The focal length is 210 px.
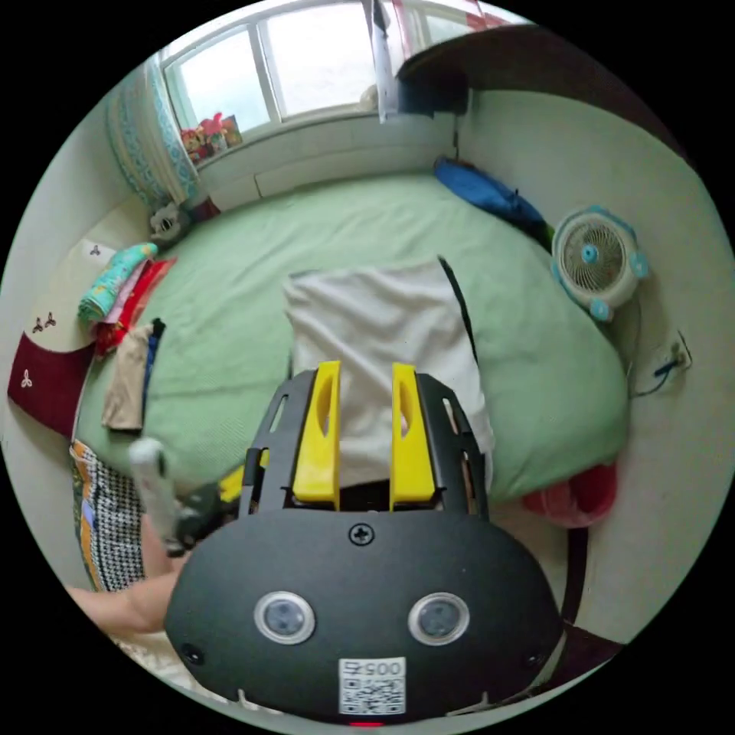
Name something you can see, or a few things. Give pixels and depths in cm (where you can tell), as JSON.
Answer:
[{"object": "green bed", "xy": [306, 230], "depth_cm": 63.6}, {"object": "dark garment", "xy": [459, 306], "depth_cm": 27.3}, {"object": "small fan", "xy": [597, 260]}, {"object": "white t-shirt", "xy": [375, 329], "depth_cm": 26.9}]

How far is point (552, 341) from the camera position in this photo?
1.078ft

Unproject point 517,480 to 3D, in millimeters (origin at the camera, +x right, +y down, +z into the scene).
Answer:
(234, 170, 260)

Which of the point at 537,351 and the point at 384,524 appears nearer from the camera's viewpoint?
the point at 384,524

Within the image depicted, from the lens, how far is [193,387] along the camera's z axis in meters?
0.389

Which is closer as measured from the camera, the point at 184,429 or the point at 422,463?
the point at 422,463

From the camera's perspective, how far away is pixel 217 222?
919mm

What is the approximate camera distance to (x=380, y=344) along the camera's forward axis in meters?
0.268

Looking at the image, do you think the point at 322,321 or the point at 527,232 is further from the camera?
the point at 527,232

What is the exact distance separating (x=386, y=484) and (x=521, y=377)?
0.285 m

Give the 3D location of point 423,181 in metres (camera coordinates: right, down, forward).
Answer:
(0.269, -0.939, 0.791)

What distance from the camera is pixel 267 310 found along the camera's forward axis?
450mm

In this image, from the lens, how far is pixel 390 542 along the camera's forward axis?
1.66 inches

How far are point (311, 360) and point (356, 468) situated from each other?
141 mm

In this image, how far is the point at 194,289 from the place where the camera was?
57.4 cm

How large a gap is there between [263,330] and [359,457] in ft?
1.122

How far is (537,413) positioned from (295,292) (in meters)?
0.424

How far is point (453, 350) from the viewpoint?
10.35 inches
